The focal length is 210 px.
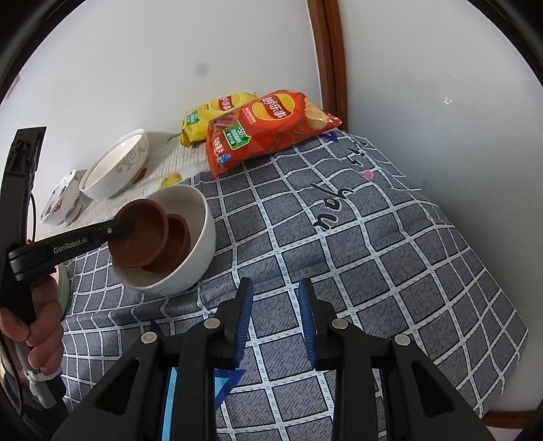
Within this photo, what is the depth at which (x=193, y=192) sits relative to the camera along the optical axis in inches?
7.92

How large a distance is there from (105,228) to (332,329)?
0.632 ft

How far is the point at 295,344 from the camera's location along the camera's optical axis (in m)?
0.152

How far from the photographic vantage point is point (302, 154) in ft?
0.965

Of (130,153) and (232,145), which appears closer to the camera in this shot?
(232,145)

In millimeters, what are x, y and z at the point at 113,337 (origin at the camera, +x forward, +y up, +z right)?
(172, -130, -198)

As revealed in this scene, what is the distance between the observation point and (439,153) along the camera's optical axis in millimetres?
242

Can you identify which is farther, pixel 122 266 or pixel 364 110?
pixel 364 110

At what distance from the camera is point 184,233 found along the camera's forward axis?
19.4cm

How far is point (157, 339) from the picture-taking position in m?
0.063

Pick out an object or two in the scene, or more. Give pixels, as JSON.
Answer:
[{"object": "white bowl", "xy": [199, 237]}]

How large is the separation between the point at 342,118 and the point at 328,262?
456 millimetres

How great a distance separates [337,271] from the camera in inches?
7.17

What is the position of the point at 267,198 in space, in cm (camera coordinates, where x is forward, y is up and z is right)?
(24.0, 3.7, -1.0)

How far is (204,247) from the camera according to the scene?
0.561 ft

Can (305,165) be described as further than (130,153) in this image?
No

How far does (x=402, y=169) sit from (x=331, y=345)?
410mm

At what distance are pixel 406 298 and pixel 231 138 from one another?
0.280 meters
